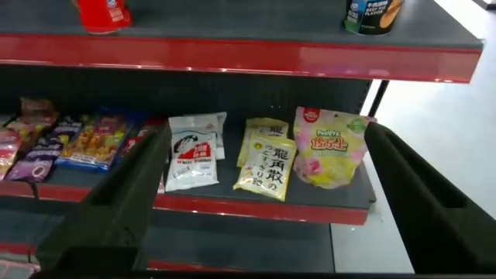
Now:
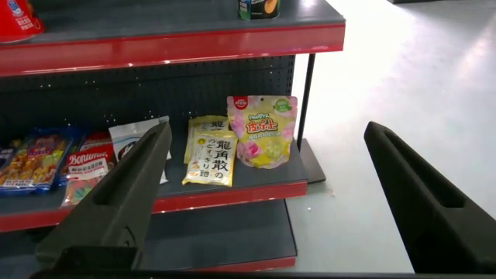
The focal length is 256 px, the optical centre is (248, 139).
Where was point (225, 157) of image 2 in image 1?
[280, 168]
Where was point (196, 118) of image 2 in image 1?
[254, 119]
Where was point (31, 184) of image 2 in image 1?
[93, 161]
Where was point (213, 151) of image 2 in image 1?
[269, 159]
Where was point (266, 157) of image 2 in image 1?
[326, 177]
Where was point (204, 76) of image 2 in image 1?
[270, 77]
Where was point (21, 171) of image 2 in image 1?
[86, 147]
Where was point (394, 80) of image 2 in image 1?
[475, 100]
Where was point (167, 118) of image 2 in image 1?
[224, 114]
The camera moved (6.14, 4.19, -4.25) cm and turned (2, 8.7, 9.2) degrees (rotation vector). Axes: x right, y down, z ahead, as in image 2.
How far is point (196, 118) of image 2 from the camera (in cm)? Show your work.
In image 1: (254, 119)
Lens distortion: small
Without the rotation = (254, 119) rotated by (-2, -8.7, -9.2) degrees = (213, 130)
Disparity in x = 213 - 196 = 17 px
Pixels from centre = 213 - 248 = -35 px
Depth = (focal length * move right - pixels from centre * move ahead) / disparity = (256 * 6.14 - (-35) * (-4.25)) / 17 = (1571.84 - 148.75) / 17 = 1423.09 / 17 = 83.7 cm
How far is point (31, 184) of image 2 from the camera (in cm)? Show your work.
In image 1: (93, 161)
Lens distortion: small
Without the rotation = (93, 161) rotated by (-2, -8.7, -9.2) degrees = (40, 204)
Disparity in y = 204 - 184 = 20 px
Pixels from centre = 204 - 139 = 65 px
Depth = (focal length * move down - pixels from centre * move ahead) / disparity = (256 * 4.19 - 65 * (-4.25)) / 20 = (1072.64 - (-276.25)) / 20 = 1348.89 / 20 = 67.4 cm
